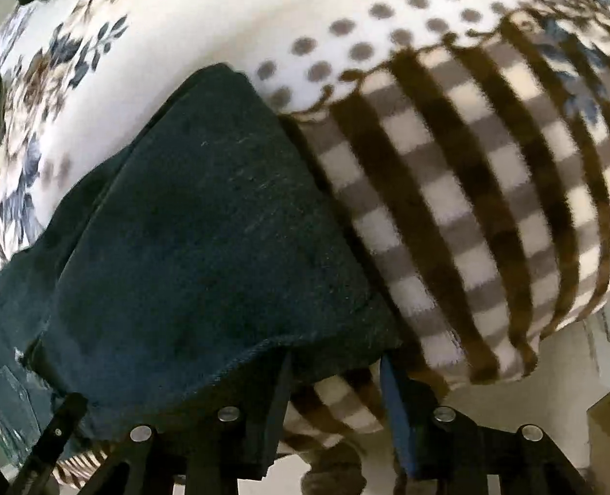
camera-to-pants at <191, 241> distance (centimetres): 11.4
the brown checked blanket at <482, 193> observed depth (centimetres): 8.3
depth of point <391, 271> (centimetres): 9.8
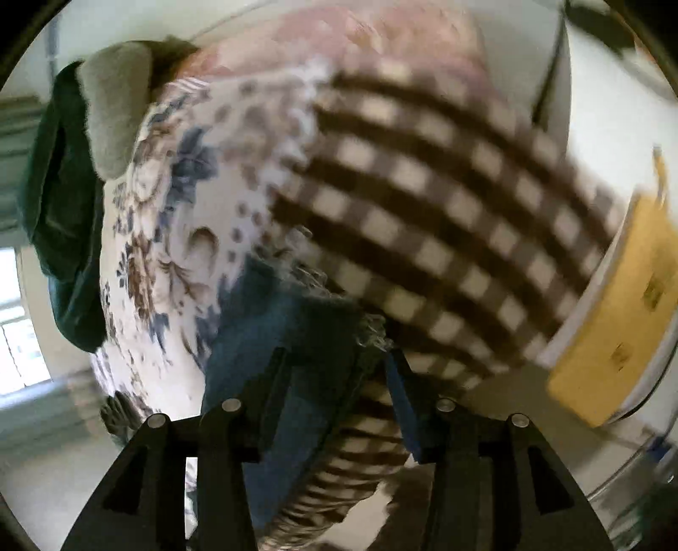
camera-to-point <228, 492> distance (centimetres): 3.7
point <442, 417> observed depth (centimetres): 6.5
depth of point <207, 468> (centimetres): 4.2
